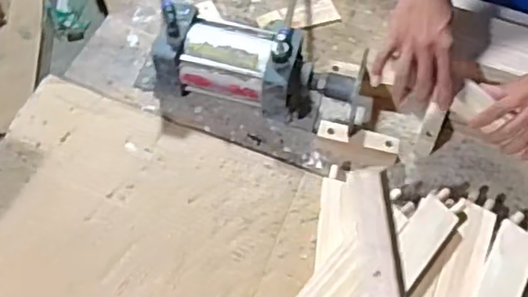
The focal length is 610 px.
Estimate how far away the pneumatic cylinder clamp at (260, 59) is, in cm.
82.7
